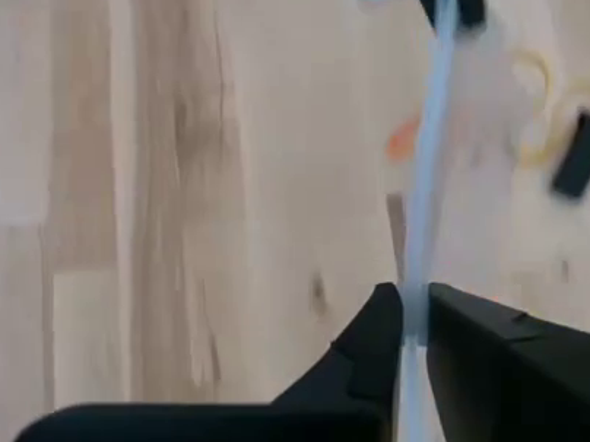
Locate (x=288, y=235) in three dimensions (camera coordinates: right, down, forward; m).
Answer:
(-0.003, 0.009, 0.306)

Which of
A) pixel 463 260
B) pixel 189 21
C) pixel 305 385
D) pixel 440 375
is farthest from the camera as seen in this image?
pixel 189 21

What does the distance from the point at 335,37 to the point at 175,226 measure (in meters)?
0.168

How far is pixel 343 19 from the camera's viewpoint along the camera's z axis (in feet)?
1.079

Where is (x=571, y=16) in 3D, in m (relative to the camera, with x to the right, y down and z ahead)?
(0.188, -0.140, 0.299)

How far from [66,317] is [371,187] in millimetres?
212

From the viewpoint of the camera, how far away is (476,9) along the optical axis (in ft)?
0.335

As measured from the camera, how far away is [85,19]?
14.43 inches

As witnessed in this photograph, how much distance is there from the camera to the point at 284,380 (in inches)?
11.39

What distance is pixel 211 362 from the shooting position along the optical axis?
30.0 cm

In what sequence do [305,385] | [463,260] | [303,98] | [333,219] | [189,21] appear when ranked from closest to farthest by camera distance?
1. [305,385]
2. [463,260]
3. [333,219]
4. [303,98]
5. [189,21]

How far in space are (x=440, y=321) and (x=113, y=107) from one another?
12.51 inches

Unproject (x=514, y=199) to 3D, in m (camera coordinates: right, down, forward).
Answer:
(0.139, -0.014, 0.283)

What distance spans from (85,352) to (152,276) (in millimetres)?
62

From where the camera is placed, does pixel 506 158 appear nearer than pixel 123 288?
Yes

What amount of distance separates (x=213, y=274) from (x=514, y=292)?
18.8cm

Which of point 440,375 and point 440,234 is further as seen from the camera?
point 440,234

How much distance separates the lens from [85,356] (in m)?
0.316

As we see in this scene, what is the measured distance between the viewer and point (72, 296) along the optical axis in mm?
326

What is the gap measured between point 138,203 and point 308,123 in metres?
0.125

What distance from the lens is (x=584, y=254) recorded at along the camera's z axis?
26.9 cm

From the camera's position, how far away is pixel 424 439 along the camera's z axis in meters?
0.265

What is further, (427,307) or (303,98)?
(303,98)
